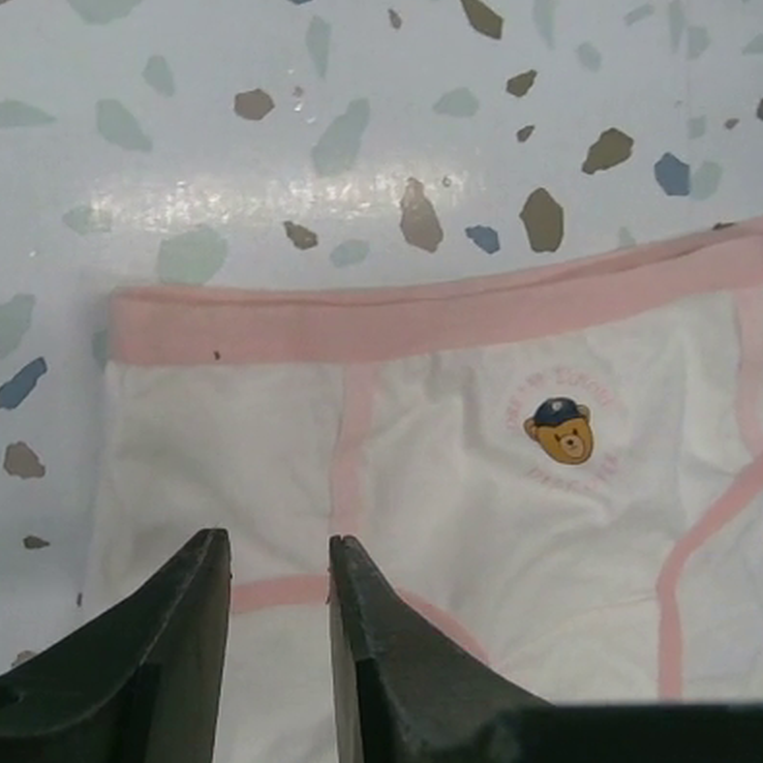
Q1. Measuring sideways from the pink waistband near [163, 326], which edge of the frame, left or right, could a ruler reach only in the longest distance?
A1. right

Q2. A tray lid slides in from the camera's right side. Which is hidden last: the pink waistband near [163, 326] or the underwear near [638, 467]?
A2. the pink waistband

